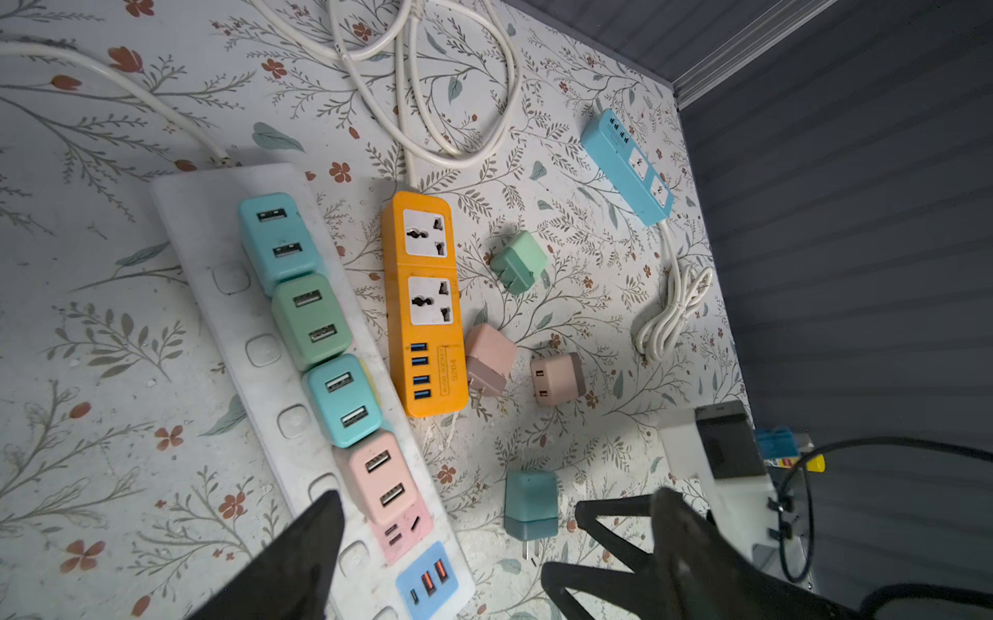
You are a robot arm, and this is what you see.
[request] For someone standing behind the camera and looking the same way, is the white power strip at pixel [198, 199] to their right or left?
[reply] Left.
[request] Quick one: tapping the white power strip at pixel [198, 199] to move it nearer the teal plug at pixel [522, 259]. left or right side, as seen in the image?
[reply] Left.
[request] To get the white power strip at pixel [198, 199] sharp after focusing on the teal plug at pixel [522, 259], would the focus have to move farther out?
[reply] No.
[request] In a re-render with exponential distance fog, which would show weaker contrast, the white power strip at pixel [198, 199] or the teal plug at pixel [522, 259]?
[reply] The teal plug.
